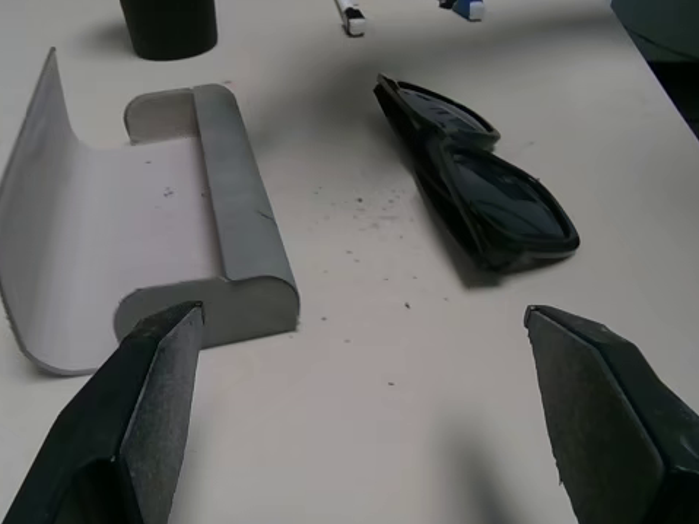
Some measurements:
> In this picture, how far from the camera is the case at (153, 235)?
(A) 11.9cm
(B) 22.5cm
B
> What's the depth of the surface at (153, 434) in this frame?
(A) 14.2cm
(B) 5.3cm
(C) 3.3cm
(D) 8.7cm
D
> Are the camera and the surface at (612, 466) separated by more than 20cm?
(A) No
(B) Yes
A
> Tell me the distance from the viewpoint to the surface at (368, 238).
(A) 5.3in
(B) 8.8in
B
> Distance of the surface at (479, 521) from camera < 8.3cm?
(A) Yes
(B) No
B
